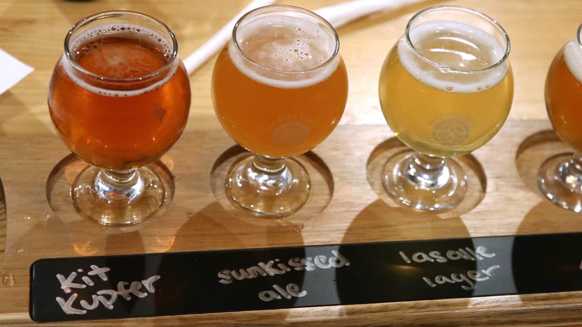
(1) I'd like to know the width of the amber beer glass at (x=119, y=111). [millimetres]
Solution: 62
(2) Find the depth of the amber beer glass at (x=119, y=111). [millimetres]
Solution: 513
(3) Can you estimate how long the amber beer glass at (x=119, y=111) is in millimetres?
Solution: 96
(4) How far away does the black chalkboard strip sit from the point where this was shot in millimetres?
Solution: 557
